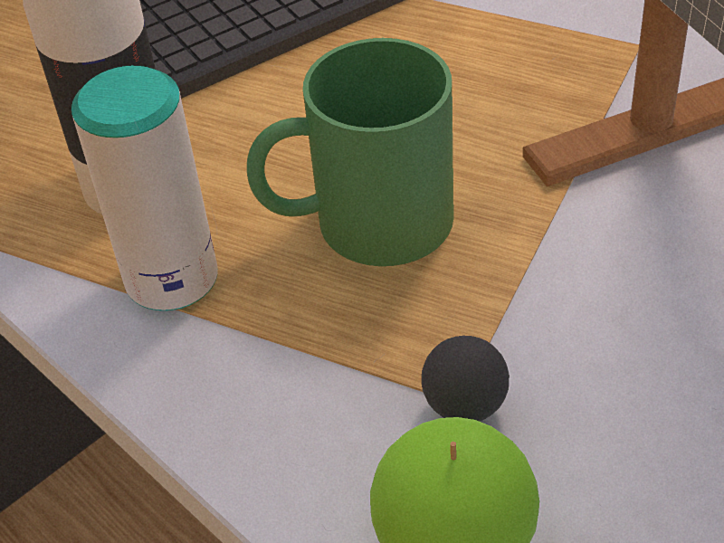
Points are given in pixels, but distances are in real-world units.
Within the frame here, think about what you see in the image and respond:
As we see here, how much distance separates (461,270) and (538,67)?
7.43 inches

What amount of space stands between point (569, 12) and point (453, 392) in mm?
367

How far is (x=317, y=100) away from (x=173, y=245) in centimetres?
11.3

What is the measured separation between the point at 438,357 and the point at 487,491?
9.6cm

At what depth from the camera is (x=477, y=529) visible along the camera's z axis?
0.509 meters

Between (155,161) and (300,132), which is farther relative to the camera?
(300,132)

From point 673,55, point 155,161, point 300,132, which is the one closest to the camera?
point 155,161

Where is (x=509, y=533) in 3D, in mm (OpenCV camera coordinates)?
(62, 110, 515)

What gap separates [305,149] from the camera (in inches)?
30.06

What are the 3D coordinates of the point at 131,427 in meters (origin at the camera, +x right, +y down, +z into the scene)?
(-0.118, 0.080, 0.628)

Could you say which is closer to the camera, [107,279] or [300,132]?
[300,132]

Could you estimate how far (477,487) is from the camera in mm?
512

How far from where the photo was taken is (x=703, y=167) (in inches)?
28.83

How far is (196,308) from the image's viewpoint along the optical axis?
0.679m

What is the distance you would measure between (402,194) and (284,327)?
0.316 feet

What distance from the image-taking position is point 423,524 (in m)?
0.512

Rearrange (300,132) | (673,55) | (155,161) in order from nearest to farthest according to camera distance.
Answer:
1. (155,161)
2. (300,132)
3. (673,55)

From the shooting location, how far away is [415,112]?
2.294ft

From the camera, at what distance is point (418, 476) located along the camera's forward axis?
1.699 ft

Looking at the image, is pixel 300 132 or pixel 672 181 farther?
pixel 672 181

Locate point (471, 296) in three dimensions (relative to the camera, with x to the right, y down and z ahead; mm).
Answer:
(60, 14, 672)

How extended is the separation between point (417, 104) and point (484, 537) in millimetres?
276

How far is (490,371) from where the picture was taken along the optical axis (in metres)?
0.587
